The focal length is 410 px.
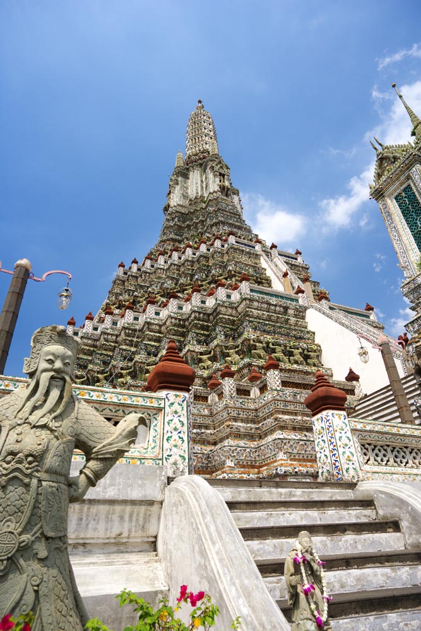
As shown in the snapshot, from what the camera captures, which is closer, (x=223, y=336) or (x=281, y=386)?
(x=281, y=386)

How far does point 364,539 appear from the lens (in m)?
4.40

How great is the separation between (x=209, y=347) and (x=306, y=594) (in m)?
12.8

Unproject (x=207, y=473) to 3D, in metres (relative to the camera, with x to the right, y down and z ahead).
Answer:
(-0.07, 4.09, 10.65)

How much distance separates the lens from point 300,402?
1109cm

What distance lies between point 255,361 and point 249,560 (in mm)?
10971

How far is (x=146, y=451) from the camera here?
4.76 metres

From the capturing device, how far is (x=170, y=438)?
16.3ft

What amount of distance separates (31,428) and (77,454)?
2.21 meters

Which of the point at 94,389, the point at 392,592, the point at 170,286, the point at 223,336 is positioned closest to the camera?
the point at 392,592

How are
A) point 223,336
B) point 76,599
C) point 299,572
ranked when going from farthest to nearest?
1. point 223,336
2. point 299,572
3. point 76,599

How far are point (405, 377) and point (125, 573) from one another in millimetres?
10730

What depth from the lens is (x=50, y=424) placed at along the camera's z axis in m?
2.44

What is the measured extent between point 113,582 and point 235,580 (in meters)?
1.19

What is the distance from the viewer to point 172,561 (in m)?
3.54

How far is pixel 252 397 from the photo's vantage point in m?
12.0

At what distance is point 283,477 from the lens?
9219mm

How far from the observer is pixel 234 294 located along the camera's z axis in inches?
704

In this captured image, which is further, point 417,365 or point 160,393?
point 417,365

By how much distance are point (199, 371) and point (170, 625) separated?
39.3ft

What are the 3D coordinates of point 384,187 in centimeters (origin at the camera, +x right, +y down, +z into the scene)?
(962, -712, 2283)

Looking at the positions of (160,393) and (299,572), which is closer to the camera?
(299,572)

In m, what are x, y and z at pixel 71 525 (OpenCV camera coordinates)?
(-1.26, 1.91, 3.73)
